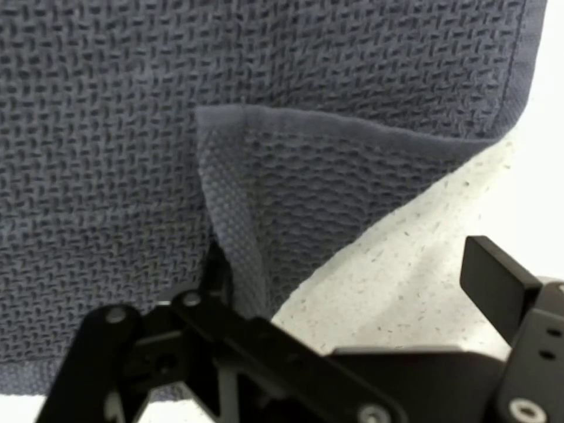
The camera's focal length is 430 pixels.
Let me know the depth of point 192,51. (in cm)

12.7 centimeters.

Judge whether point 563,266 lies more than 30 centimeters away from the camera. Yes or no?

No.

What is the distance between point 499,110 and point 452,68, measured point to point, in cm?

2.3 centimeters.

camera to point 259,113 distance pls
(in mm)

137 millimeters.

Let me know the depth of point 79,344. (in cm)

9.5 centimeters.

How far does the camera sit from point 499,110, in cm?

14.6 centimeters.

